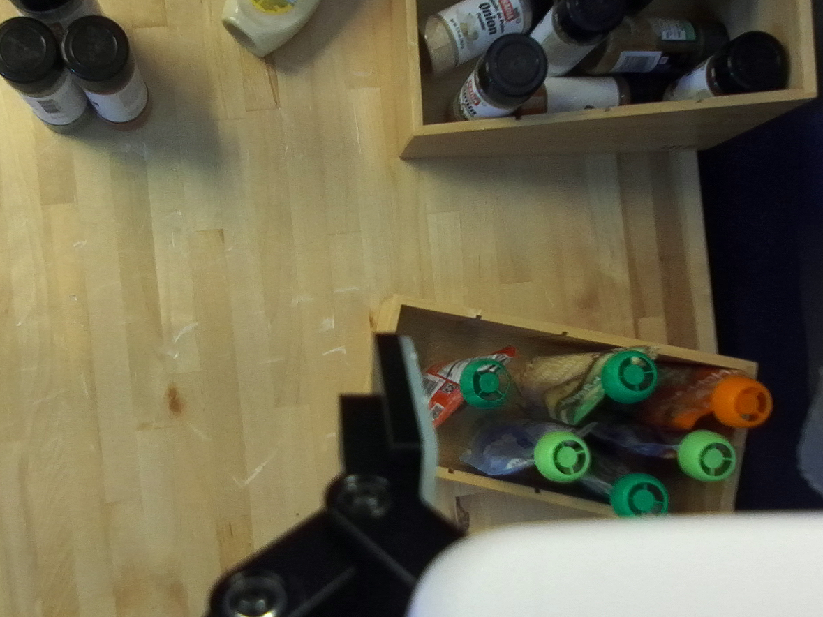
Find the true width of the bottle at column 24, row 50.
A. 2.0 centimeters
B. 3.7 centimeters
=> B
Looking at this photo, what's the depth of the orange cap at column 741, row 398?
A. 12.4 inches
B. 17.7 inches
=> B
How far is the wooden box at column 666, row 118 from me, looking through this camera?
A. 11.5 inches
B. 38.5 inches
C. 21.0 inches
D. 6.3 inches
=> C
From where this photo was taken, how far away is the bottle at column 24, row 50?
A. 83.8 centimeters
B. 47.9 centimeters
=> B
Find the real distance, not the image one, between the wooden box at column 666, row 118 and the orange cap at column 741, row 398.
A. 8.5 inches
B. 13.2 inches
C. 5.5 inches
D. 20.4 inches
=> A
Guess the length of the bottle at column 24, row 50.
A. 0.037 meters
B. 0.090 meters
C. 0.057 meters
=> B
